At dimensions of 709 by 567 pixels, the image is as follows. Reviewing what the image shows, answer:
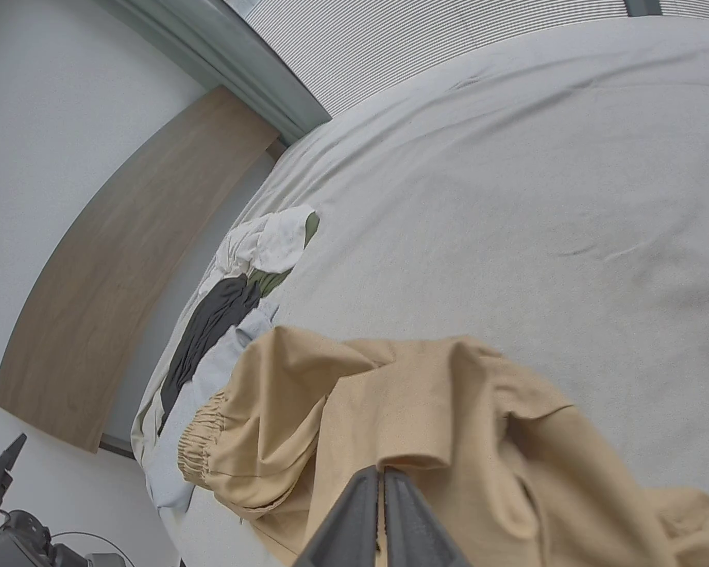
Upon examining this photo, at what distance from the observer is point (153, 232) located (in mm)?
822

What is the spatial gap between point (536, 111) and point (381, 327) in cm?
35.8

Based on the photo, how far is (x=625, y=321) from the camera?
11.6cm

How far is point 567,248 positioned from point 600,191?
0.074 metres

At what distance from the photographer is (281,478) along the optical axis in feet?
0.500

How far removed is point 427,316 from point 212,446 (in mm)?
197

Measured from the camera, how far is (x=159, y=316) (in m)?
0.809

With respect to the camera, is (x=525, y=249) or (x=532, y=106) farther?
(x=532, y=106)

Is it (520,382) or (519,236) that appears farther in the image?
(519,236)

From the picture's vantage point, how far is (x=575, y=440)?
0.072 meters

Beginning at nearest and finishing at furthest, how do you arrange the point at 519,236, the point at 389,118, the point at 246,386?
the point at 246,386
the point at 519,236
the point at 389,118

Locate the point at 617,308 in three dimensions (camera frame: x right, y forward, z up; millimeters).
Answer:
(167, 124, -9)

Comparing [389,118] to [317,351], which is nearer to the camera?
[317,351]

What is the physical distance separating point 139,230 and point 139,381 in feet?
1.640

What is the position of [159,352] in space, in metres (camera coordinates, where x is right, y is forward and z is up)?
(-0.669, 0.784, -0.209)

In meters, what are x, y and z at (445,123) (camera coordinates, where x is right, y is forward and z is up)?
(0.147, 0.413, 0.276)

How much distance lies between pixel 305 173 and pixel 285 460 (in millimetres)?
738

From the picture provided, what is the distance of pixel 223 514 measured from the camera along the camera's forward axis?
0.764 ft

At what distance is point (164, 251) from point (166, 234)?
6.5cm

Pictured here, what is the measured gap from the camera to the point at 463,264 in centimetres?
22.7

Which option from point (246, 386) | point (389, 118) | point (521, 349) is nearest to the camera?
point (521, 349)

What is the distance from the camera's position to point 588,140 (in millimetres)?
210

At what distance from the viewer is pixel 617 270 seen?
0.135m
